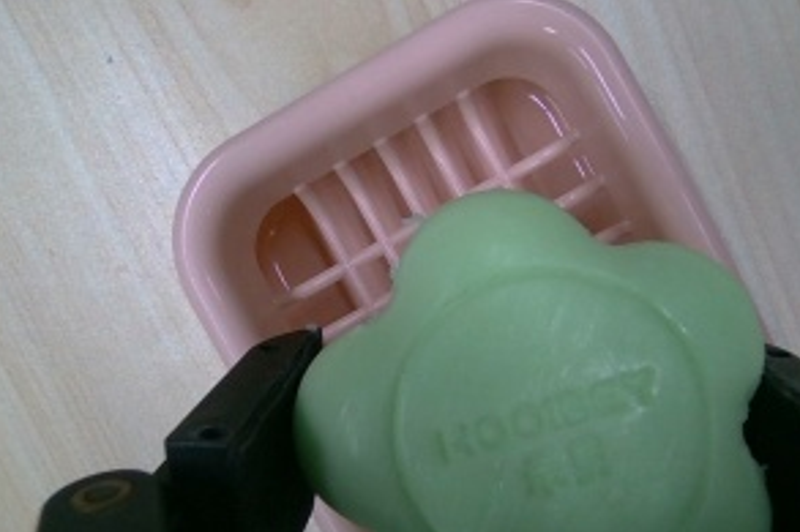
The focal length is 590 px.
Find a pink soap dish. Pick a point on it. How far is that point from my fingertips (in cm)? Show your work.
Where the fingertips would meet: pixel (501, 370), depth ≈ 11.2 cm
Pink soap dish: pixel (550, 110), depth ≈ 10.8 cm
Forward = object depth − fingertip depth = 10.8 − 11.2 = -0.4 cm
Right of the fingertips ≈ 0.9 cm
Down from the fingertips ≈ -4.8 cm
Straight-line distance = √(forward² + right² + down²) = √((-0.4)² + 0.9² + (-4.8)²) = 4.9 cm
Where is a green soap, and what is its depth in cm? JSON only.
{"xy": [522, 413], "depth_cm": 6.7}
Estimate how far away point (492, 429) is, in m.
0.067
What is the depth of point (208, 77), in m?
0.129
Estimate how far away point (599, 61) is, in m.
0.093
